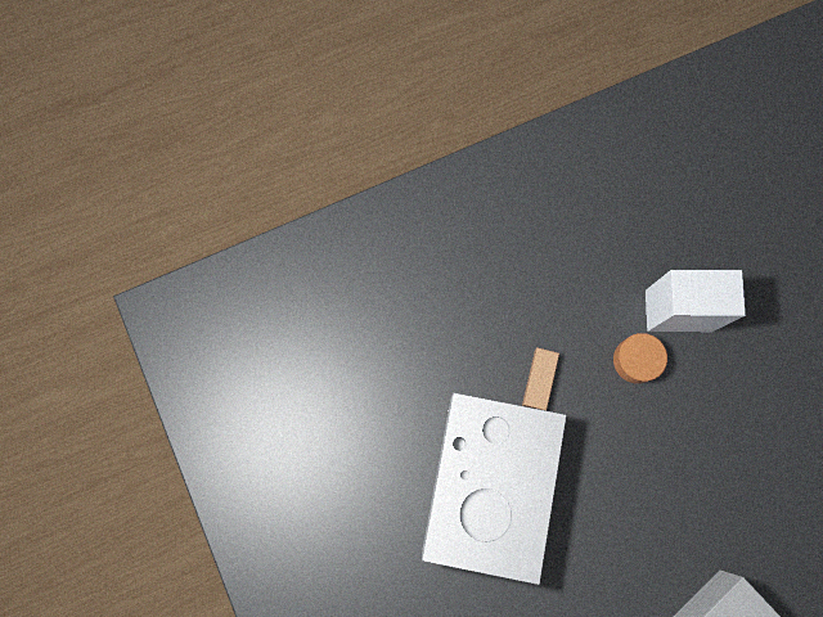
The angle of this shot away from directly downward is 11 degrees.
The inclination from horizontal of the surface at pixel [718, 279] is 0 degrees.
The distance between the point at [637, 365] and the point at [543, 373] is 89 millimetres.
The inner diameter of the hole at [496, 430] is 25 millimetres.
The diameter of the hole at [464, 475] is 8 millimetres.
